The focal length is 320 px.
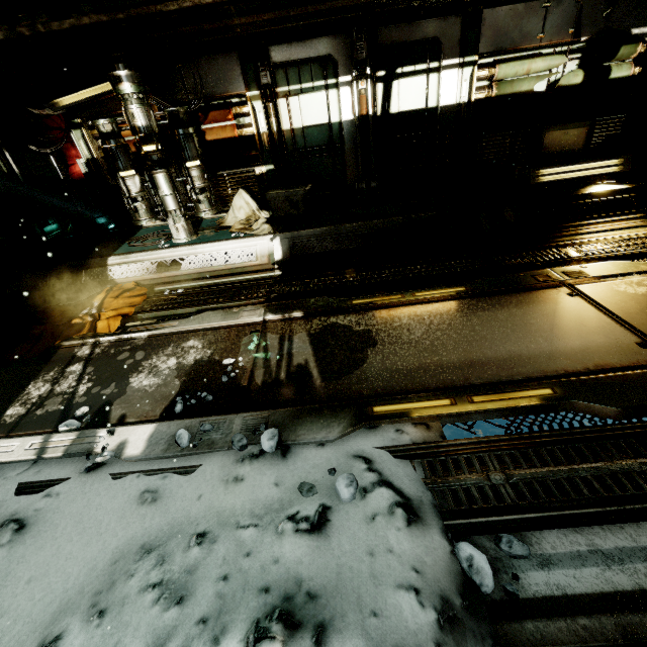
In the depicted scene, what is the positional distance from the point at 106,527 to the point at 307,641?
1535 millimetres

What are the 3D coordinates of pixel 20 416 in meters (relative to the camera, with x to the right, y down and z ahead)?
(-2.88, 0.88, 3.07)

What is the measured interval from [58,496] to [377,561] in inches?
87.3

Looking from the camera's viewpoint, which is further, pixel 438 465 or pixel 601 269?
pixel 601 269

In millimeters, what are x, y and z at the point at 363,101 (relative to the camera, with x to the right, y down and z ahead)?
(710, -3944, 5750)

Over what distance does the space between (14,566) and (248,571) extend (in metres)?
1.49

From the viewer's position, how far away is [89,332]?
4.08 meters

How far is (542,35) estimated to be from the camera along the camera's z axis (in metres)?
5.46

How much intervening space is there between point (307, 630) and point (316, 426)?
50.9 inches

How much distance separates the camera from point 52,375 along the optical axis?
3.57 meters

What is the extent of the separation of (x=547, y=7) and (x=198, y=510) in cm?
836

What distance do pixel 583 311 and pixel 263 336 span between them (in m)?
3.37

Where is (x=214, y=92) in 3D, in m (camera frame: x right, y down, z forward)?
(-1.94, -4.13, 5.78)

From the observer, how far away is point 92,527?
204cm

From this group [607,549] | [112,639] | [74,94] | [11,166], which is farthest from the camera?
[11,166]

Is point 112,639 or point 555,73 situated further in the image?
point 555,73

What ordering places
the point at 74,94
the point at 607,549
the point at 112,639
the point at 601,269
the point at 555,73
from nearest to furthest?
the point at 112,639 < the point at 607,549 < the point at 601,269 < the point at 74,94 < the point at 555,73

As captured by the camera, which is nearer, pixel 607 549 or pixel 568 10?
pixel 607 549

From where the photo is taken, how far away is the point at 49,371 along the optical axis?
12.0ft

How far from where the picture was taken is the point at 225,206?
7.00 meters

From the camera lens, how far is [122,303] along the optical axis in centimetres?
464

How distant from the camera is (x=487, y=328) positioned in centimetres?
328

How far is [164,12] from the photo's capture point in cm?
436
